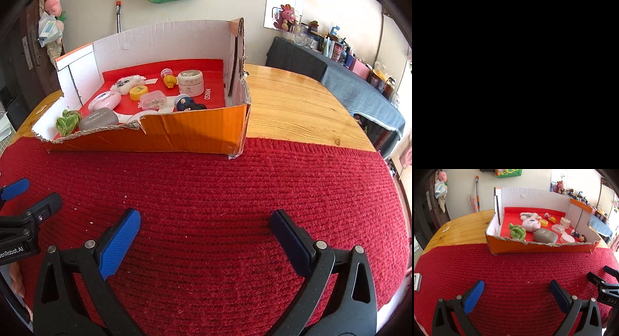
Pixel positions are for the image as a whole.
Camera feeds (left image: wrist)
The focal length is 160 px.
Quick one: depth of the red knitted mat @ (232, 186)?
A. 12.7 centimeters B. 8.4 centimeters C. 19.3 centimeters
A. 12.7 centimeters
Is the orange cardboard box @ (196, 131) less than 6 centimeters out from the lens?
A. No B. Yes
A. No
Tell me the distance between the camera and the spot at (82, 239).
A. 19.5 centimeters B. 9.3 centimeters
B. 9.3 centimeters
